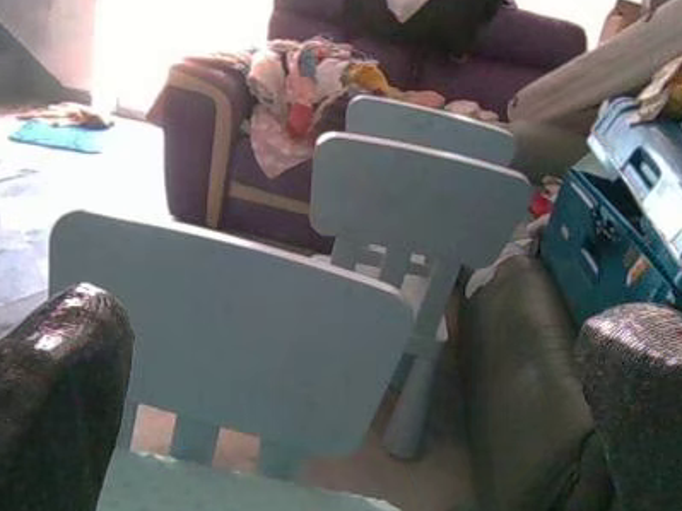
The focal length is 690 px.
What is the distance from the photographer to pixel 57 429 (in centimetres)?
6.9

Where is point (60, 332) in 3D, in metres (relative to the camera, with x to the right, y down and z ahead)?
(-0.032, 0.009, 0.077)

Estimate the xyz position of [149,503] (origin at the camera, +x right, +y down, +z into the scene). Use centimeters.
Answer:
(-17.4, 22.6, 61.3)

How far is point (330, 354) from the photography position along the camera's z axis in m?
0.71

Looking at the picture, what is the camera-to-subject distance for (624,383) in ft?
0.29

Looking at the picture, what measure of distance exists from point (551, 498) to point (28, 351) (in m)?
0.94

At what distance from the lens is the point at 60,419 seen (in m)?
0.07

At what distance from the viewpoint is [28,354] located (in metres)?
0.07

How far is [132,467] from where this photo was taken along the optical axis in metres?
0.66

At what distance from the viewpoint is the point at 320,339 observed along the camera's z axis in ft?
2.31

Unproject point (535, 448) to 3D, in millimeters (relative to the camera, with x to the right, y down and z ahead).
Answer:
(267, 265, 958)

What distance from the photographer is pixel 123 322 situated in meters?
0.10

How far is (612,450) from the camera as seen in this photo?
9.4 cm
